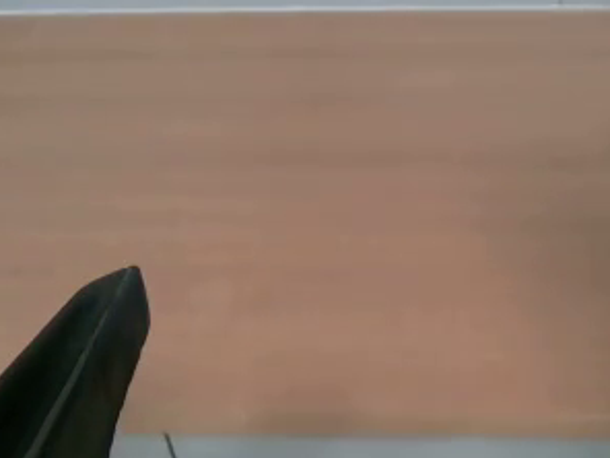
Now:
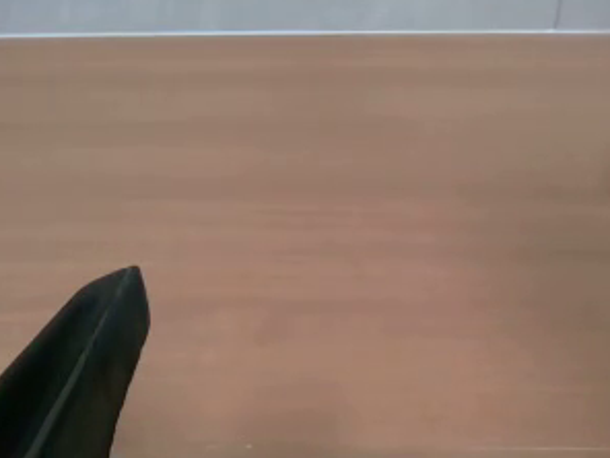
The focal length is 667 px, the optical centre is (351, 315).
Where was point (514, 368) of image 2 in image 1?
[520, 338]
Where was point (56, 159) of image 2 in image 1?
[47, 133]
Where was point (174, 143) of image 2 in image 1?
[168, 116]
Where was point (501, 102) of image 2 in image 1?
[505, 76]
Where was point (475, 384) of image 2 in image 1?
[479, 355]
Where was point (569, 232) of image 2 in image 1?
[576, 203]
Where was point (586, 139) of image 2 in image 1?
[592, 112]
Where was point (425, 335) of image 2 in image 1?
[428, 305]
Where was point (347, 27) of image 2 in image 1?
[347, 4]
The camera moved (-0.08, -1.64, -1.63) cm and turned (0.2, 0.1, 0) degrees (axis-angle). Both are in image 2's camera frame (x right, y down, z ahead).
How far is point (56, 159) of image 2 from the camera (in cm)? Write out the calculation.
In image 1: (47, 133)
Lens distortion: small
With the camera's turn undone = (47, 133) rotated by (-0.2, -0.1, 0) degrees = (46, 135)
Disparity in y = 135 - 159 = -24 px
Pixels from centre = 135 - 315 = -180 px
Depth = (focal length * move down - pixels from centre * move ahead) / disparity = (667 * (-1.64) - (-180) * (-1.63)) / (-24) = (-1093.88 - 293.4) / (-24) = -1387.28 / (-24) = 57.8 cm
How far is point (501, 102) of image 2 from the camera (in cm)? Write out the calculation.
In image 1: (505, 76)
Lens distortion: small
With the camera's turn undone = (505, 76) rotated by (-0.2, -0.1, 0) degrees = (504, 79)
Disparity in y = 79 - 102 = -23 px
Pixels from centre = 79 - 315 = -236 px
Depth = (focal length * move down - pixels from centre * move ahead) / disparity = (667 * (-1.64) - (-236) * (-1.63)) / (-23) = (-1093.88 - 384.68) / (-23) = -1478.56 / (-23) = 64.3 cm
